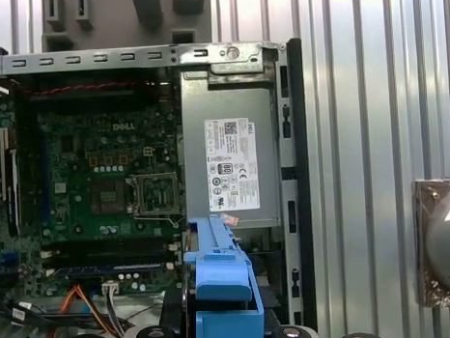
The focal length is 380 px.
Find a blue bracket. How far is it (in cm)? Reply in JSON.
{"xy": [231, 332], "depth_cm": 12.0}
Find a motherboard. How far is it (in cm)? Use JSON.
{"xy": [81, 194], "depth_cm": 46.2}
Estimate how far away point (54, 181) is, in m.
0.463
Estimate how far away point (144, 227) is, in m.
0.462
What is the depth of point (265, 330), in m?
0.123
